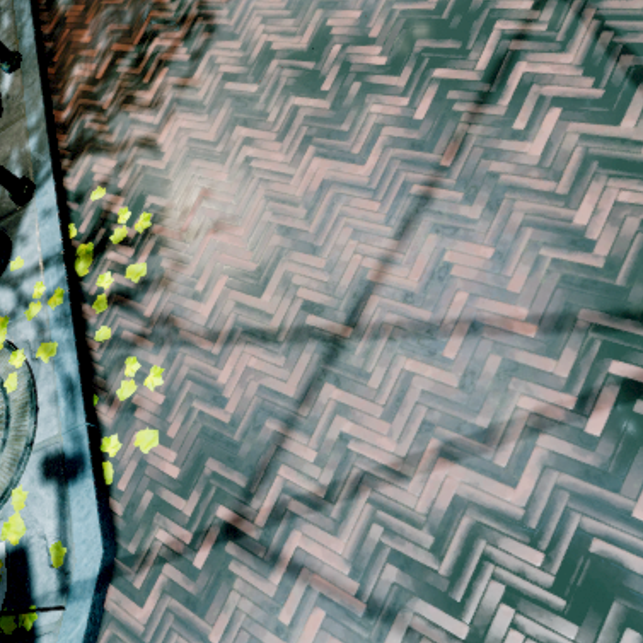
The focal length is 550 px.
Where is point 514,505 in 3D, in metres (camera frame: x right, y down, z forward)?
(1.04, 1.02, 3.06)

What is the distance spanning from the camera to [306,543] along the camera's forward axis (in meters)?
3.28

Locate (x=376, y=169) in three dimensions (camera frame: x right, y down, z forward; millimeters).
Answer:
(370, -1089, 4213)

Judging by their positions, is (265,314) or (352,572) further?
(265,314)

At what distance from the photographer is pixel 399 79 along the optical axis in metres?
4.46

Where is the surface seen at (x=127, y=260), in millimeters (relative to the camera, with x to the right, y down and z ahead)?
(-1712, -528, 4668)

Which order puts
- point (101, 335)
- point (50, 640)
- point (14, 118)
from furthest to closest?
point (14, 118) > point (101, 335) > point (50, 640)

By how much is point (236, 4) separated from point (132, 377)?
374cm

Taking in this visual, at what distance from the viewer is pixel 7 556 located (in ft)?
12.2

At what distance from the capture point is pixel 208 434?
3.78 metres

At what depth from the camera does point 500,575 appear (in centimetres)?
294

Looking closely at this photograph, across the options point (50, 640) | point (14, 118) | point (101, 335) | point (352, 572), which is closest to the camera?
point (352, 572)

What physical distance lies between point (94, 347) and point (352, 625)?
2.94 m

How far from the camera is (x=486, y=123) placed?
407 centimetres

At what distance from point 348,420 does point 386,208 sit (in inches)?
60.8

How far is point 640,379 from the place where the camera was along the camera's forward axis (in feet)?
10.3

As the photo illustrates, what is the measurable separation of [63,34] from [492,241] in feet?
18.2

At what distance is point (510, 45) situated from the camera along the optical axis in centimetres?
426

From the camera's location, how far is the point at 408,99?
4.36 m

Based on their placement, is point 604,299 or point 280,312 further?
point 280,312

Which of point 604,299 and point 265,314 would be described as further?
point 265,314

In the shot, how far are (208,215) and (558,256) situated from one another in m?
2.60

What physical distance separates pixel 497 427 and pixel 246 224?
7.91 ft
